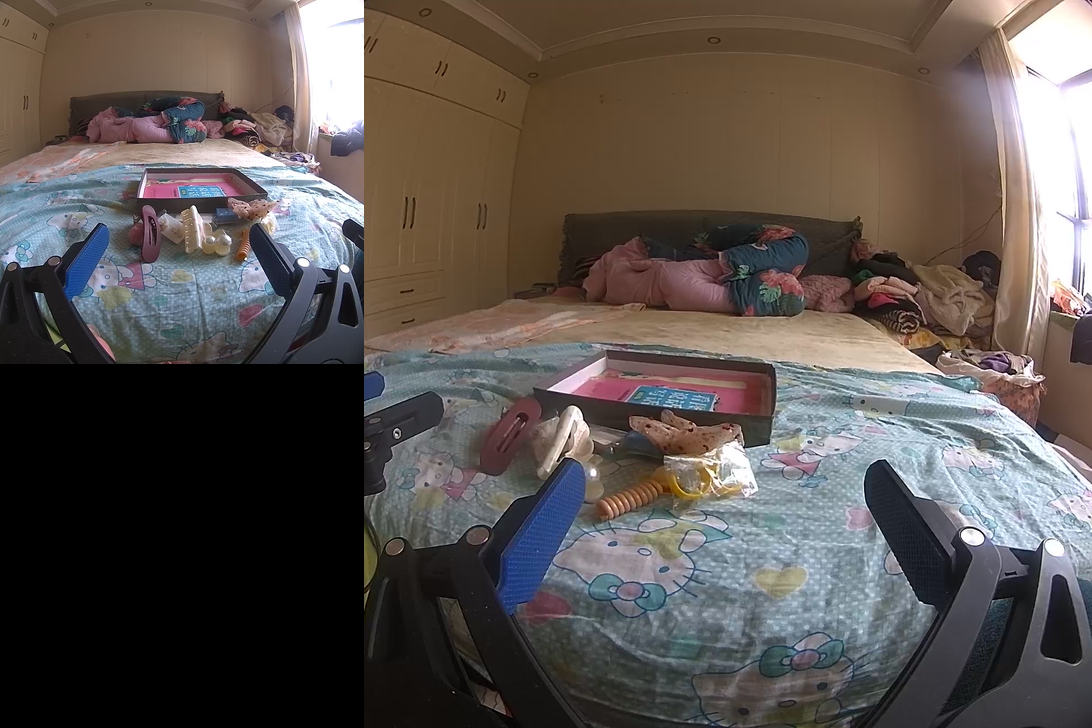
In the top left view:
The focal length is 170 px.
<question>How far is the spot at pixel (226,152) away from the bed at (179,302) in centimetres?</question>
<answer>104.7 cm</answer>
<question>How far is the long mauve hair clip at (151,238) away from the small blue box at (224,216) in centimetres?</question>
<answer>14.3 cm</answer>
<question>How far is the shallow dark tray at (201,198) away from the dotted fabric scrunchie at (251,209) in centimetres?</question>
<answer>10.6 cm</answer>
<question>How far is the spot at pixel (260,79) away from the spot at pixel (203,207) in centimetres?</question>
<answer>291.6 cm</answer>
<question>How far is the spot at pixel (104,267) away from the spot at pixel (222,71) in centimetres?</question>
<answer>281.4 cm</answer>
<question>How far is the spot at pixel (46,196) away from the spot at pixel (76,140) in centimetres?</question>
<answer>162.6 cm</answer>
